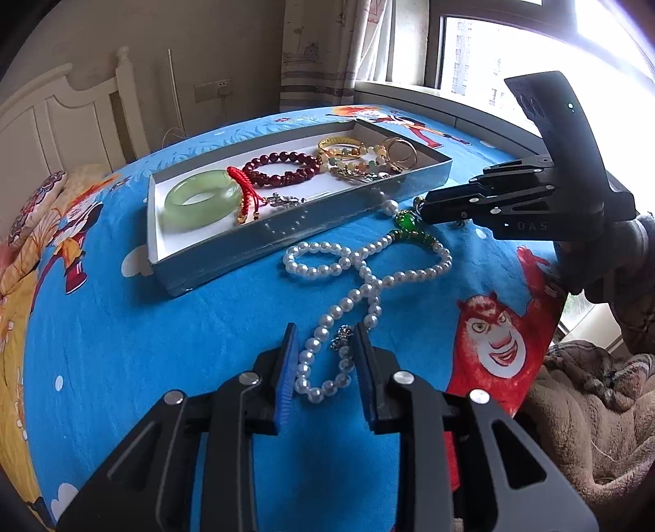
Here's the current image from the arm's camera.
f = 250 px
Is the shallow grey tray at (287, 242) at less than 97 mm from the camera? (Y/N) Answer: N
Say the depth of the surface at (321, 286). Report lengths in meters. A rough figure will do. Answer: Looks like 0.15 m.
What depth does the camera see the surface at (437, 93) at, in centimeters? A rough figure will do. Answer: Estimated at 55 cm.
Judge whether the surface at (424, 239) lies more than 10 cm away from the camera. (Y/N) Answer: Y
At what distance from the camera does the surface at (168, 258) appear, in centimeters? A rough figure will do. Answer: Roughly 12 cm from the viewpoint.
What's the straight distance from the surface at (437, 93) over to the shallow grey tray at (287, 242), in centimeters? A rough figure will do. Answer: 71 cm
